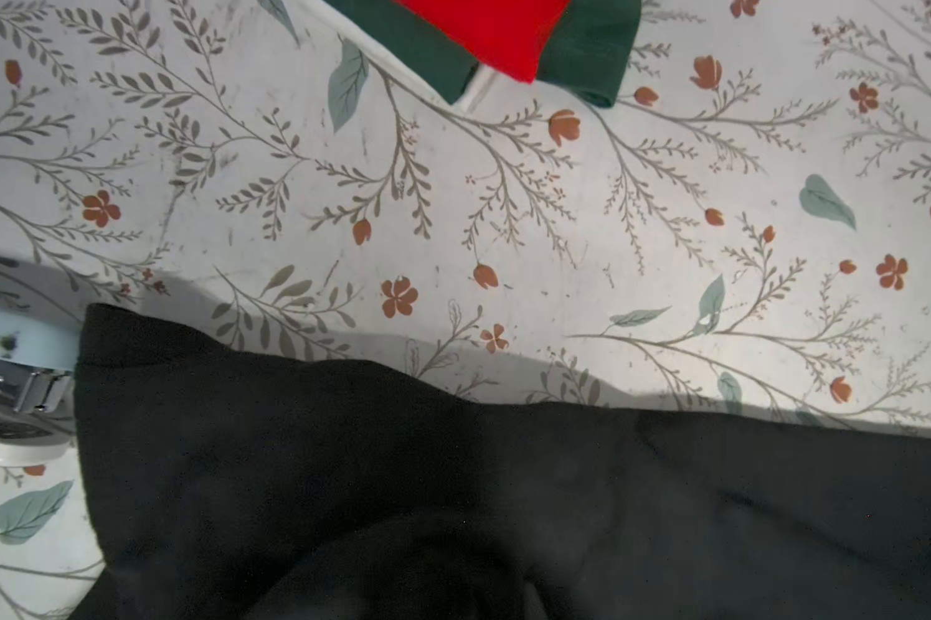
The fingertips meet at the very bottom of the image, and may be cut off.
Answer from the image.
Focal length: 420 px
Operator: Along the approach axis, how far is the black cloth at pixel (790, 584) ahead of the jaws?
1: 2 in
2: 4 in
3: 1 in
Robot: 1
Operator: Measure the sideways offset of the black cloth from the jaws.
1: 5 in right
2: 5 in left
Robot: 1
